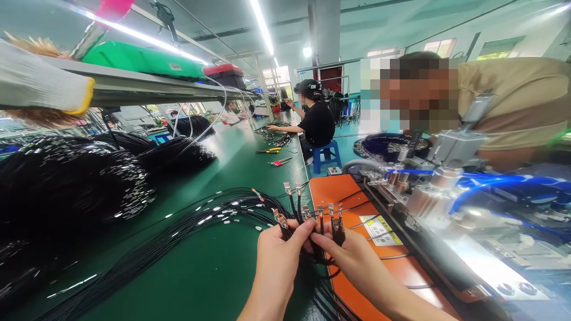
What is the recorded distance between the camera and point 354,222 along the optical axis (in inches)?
13.29

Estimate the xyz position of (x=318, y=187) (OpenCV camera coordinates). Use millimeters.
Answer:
(103, 116, 478)

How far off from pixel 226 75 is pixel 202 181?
0.858m

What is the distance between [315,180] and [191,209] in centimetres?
45.3

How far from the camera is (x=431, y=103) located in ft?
1.406

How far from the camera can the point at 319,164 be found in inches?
70.74

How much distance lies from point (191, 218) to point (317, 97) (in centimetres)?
145.5

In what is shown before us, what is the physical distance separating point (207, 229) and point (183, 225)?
0.087 meters

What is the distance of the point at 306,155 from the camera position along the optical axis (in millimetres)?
2094

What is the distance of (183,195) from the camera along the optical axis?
1.895 feet

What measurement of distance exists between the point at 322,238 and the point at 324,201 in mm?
231

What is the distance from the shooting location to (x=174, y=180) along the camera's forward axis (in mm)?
718

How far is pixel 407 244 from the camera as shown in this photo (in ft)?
0.894

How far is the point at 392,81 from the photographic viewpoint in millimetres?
483

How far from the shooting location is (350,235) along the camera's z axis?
0.183 m

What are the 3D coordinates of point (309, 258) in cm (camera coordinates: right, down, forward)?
(3.3, 19.7, 21.7)

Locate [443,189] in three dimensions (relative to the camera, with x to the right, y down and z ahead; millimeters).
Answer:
(236, 55, 213)
